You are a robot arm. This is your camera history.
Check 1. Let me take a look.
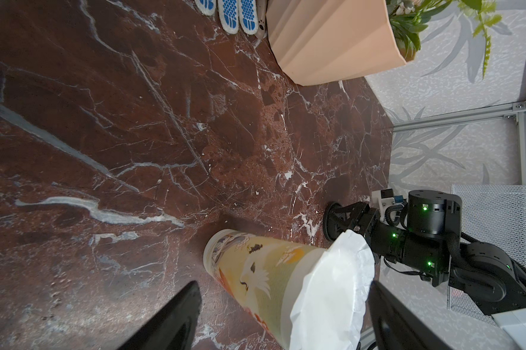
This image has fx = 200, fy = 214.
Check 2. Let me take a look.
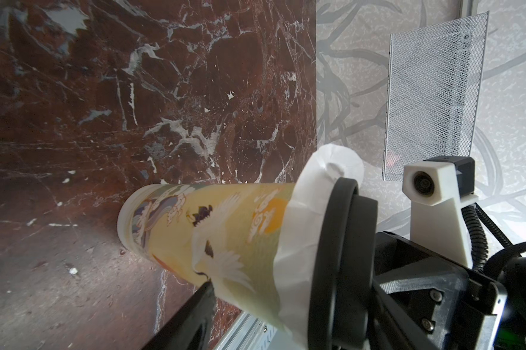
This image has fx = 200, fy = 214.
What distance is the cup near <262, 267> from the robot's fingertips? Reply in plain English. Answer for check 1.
0.085 m.

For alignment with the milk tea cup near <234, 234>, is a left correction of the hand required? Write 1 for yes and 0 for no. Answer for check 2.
1

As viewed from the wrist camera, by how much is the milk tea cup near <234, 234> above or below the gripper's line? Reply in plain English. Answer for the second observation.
About 0.020 m up.

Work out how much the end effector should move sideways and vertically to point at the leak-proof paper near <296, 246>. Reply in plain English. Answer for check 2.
Roughly 0.005 m to the right and 0.029 m up.

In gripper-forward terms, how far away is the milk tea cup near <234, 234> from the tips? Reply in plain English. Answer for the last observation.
0.014 m along the approach axis.

